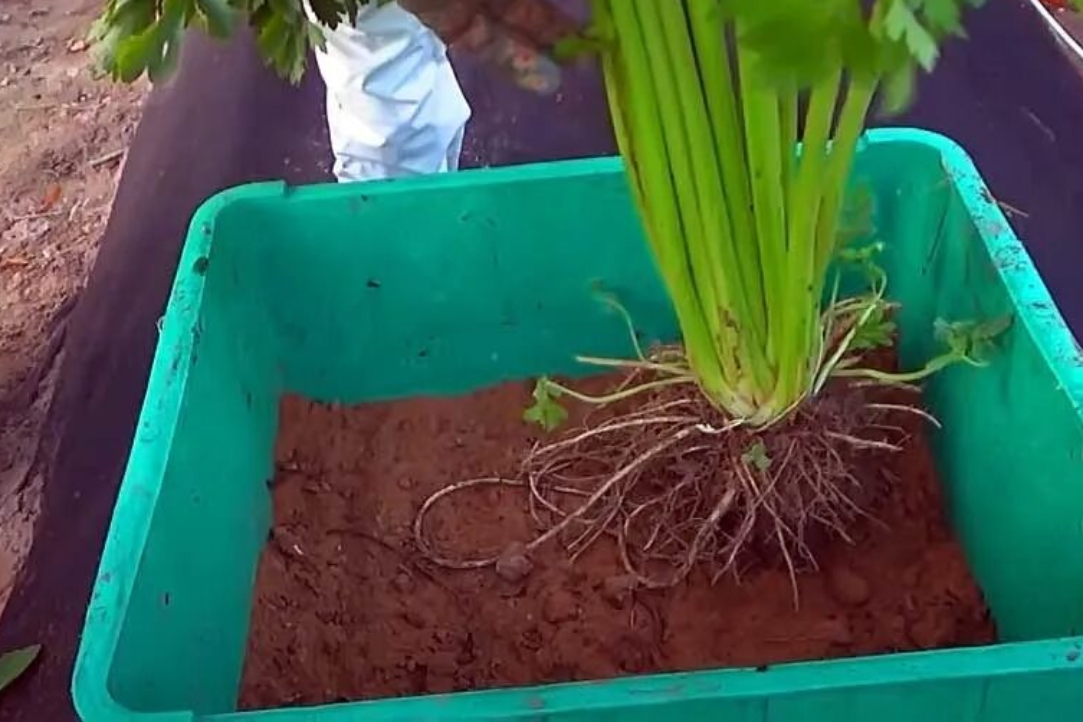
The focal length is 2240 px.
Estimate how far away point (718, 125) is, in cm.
132.2
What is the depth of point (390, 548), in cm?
149.8
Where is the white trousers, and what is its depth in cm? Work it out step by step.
Pixel: (390, 97)
Endpoints: (367, 7), (412, 176)
Size in pixels = √((412 − 367)² + (176 − 7)²) = 175 px
Physical size ≈ 14.7 cm
Depth = focal length × physical size ÷ size in pixels = 2240 × 14.7 ÷ 175 = 188.2 cm
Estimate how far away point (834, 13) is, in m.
1.096
